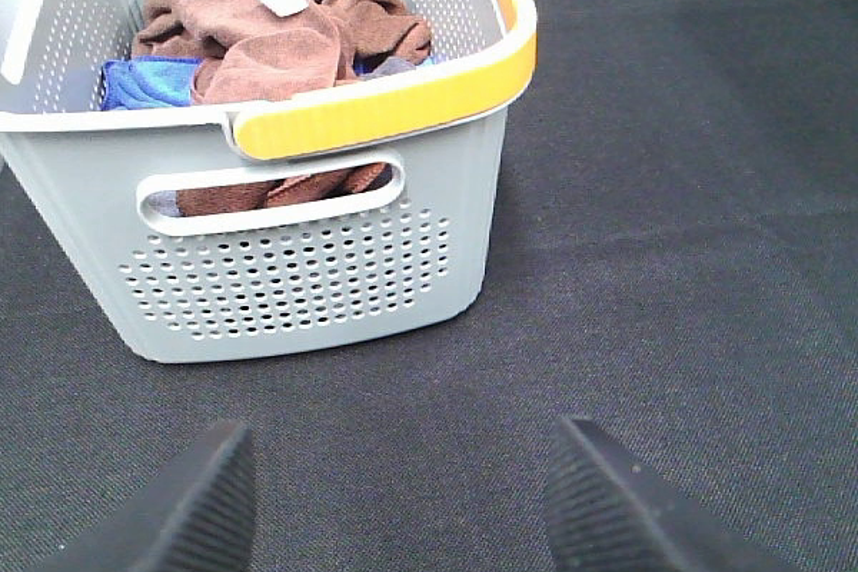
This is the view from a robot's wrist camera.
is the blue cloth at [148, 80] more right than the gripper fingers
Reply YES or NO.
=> NO
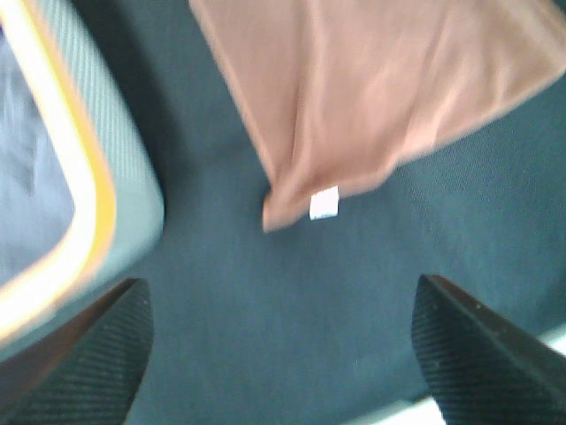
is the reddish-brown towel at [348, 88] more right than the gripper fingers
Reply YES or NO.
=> YES
